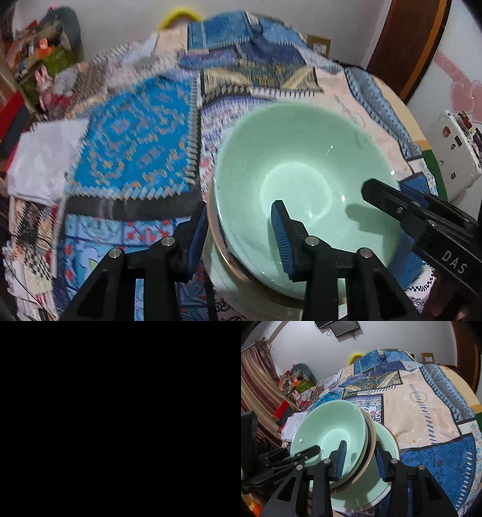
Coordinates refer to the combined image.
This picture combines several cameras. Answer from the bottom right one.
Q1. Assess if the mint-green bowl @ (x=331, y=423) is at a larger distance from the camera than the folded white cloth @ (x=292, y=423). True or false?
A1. false

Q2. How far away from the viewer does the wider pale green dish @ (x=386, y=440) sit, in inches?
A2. 6.0 inches from the camera.

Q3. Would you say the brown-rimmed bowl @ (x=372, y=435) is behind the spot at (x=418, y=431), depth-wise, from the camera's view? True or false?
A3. false

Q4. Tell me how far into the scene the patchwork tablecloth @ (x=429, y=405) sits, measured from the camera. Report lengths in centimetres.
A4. I'd estimate 17.6 centimetres.

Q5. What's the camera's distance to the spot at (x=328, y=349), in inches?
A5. I'd estimate 46.0 inches.

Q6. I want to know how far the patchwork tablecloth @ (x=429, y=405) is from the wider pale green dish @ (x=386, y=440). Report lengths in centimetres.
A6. I get 14.5 centimetres.

